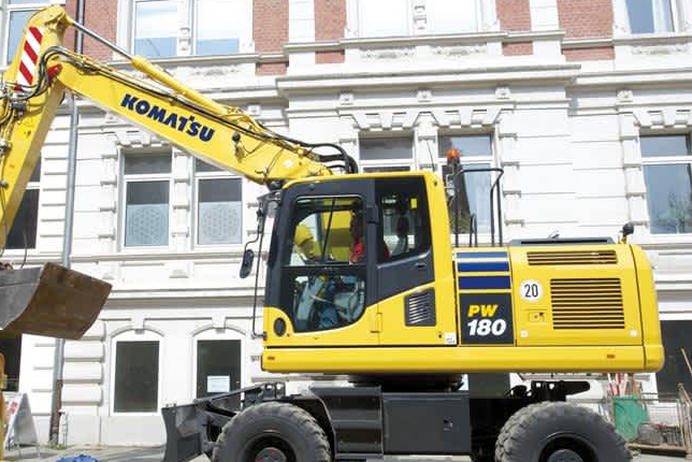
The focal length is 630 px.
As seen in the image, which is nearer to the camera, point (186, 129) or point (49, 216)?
point (186, 129)

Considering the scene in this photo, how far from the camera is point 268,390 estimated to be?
7.11 meters

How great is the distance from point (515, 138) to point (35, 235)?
33.1ft

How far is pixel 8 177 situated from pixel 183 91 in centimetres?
232

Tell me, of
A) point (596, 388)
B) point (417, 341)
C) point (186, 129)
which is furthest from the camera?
point (596, 388)

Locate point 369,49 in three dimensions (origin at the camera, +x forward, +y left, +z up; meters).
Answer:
(13.27, -0.44, 3.74)

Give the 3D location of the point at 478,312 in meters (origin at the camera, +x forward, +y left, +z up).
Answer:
(6.36, -1.29, -0.81)

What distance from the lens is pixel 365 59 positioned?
43.4 feet

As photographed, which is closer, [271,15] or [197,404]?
[197,404]

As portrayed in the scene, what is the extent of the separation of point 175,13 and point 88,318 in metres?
9.32

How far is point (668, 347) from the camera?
40.6 ft

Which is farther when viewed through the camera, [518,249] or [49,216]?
[49,216]

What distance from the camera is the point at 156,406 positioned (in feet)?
39.0

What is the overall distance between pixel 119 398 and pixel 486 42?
1028 cm

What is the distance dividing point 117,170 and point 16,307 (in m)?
7.45

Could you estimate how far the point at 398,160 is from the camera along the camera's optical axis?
1296 cm

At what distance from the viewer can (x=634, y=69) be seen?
13.4 m

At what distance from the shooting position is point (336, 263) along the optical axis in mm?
6453

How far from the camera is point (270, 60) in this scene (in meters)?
13.5

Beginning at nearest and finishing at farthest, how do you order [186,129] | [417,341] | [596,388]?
[417,341]
[186,129]
[596,388]

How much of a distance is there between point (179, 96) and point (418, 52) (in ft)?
22.3

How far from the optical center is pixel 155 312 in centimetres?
1211

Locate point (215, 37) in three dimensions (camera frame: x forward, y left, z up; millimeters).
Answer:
(14020, 2954, 4362)
